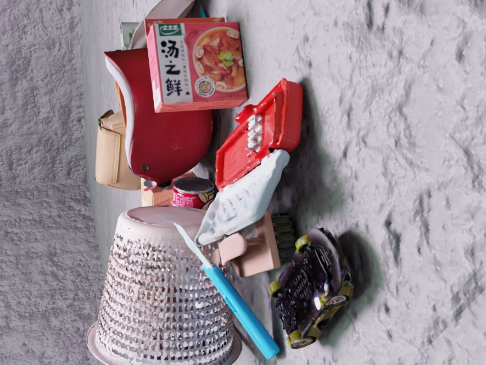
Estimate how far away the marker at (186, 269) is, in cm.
92.0
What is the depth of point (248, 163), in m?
0.54
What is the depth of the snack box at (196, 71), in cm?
64.3
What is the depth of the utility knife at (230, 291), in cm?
61.8
